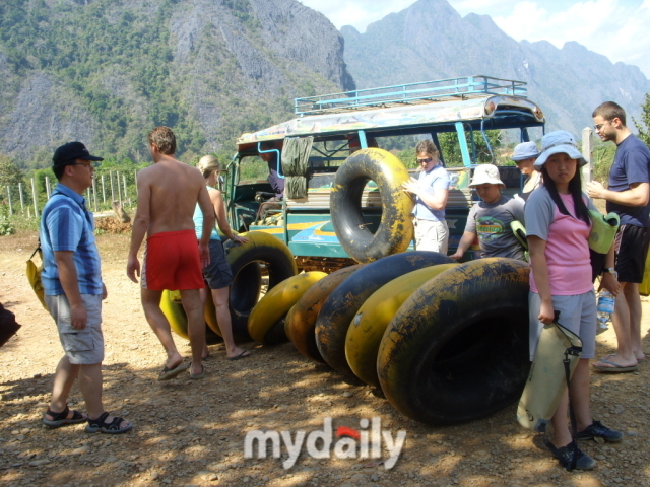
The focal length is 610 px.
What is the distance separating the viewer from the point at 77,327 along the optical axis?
134 inches

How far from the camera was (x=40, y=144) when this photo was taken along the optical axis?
7888cm

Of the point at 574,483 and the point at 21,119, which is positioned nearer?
the point at 574,483

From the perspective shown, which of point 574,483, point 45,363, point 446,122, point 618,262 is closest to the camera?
point 574,483

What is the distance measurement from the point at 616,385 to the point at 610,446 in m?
0.96

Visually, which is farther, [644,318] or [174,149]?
[644,318]

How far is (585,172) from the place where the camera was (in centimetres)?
848

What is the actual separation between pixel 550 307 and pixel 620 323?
5.43ft

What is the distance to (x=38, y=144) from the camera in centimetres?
7869

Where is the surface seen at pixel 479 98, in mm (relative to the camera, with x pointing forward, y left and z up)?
(6609, -1670, 1560)

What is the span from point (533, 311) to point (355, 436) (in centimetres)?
120

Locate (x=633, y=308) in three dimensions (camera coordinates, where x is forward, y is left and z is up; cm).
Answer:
(432, -217, -46)

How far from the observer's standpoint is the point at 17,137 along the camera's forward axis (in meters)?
77.8

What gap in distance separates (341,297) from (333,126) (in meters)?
4.03

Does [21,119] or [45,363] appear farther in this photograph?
[21,119]

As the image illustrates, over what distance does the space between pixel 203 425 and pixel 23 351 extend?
2.55m

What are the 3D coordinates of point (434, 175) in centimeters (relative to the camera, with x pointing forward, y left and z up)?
(542, -96, 61)

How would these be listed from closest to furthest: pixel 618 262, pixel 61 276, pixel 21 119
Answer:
pixel 61 276
pixel 618 262
pixel 21 119

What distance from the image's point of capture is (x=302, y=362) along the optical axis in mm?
4801

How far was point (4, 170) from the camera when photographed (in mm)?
33688

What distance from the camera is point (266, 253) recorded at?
5723 millimetres

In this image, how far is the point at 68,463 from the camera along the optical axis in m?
3.25

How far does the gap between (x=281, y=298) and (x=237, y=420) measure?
155 cm
